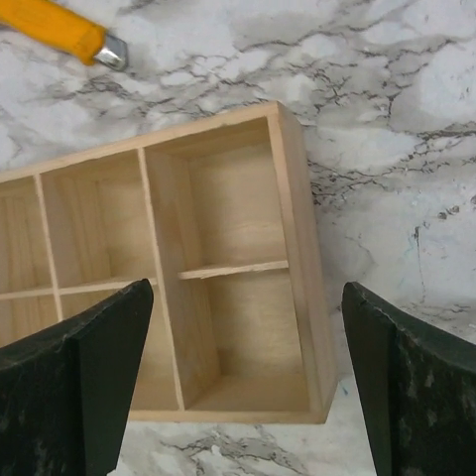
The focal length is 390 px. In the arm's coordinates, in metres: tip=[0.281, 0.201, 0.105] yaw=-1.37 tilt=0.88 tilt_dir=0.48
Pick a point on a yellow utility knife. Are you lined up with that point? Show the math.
Yellow utility knife: pixel (44, 20)
Going straight down, the gripper lands at: (287, 272)
Offset right in the picture: about -0.174 m
Offset up in the picture: about 0.171 m
Picture right, in the arm's axes = (cos(yaw), sin(yaw)) = (cos(-1.37), sin(-1.37)) = (0.199, -0.980)
Picture up, in the arm's axes = (-sin(yaw), cos(yaw)) = (0.980, 0.199)
Move = offset right * picture right + offset up * picture up = -0.174 * (0.199, -0.980) + 0.171 * (0.980, 0.199) = (0.133, 0.205) m
Target = tip + move = (0.281, 0.201) + (0.133, 0.205) = (0.414, 0.406) m
Length of the move = sqrt(0.133^2 + 0.205^2) = 0.244 m
Lined up (within 0.02 m)? 0.244 >= 0.02, so no
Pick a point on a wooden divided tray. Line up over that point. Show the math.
Wooden divided tray: pixel (195, 207)
Going straight down, the gripper lands at: (287, 272)
Offset right in the picture: about -0.070 m
Offset up in the picture: about 0.039 m
Picture right, in the arm's axes = (cos(yaw), sin(yaw)) = (cos(-1.37), sin(-1.37)) = (0.199, -0.980)
Picture up, in the arm's axes = (-sin(yaw), cos(yaw)) = (0.980, 0.199)
Move = offset right * picture right + offset up * picture up = -0.070 * (0.199, -0.980) + 0.039 * (0.980, 0.199) = (0.024, 0.076) m
Target = tip + move = (0.281, 0.201) + (0.024, 0.076) = (0.305, 0.277) m
Length of the move = sqrt(0.024^2 + 0.076^2) = 0.080 m
Lined up before moving (within 0.02 m)? 0.080 >= 0.02, so no
